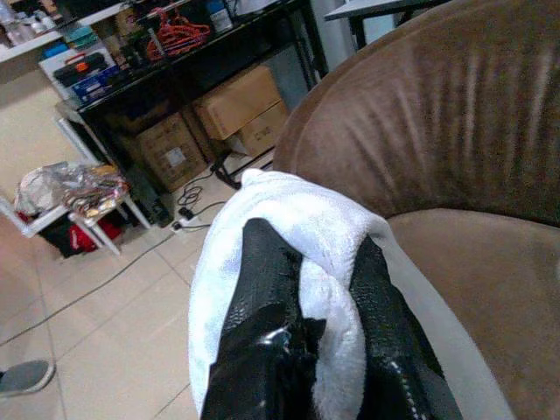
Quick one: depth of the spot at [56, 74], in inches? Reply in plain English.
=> I'd estimate 69.3 inches.
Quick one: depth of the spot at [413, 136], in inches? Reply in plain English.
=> I'd estimate 26.9 inches.
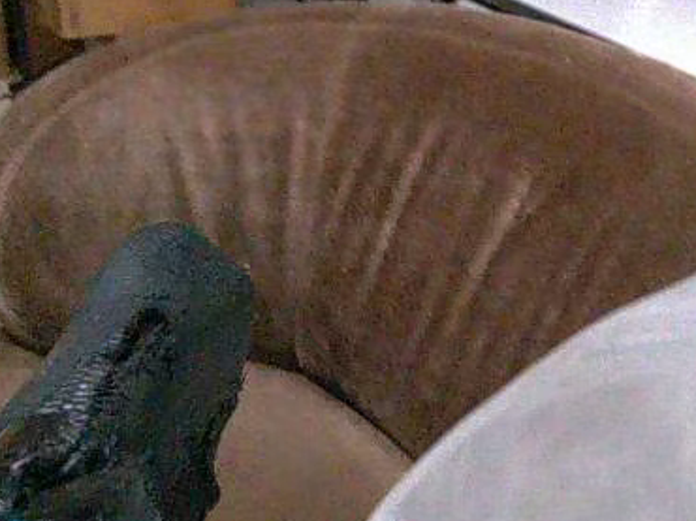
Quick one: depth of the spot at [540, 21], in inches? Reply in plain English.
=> I'd estimate 29.6 inches.
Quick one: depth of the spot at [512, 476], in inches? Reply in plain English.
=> I'd estimate 11.7 inches.
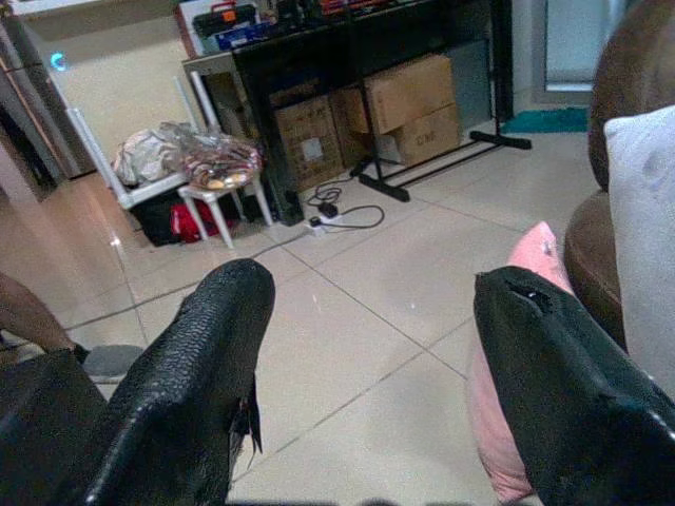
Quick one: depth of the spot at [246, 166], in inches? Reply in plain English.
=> I'd estimate 61.3 inches.
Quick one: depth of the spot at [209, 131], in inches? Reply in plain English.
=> I'd estimate 60.2 inches.
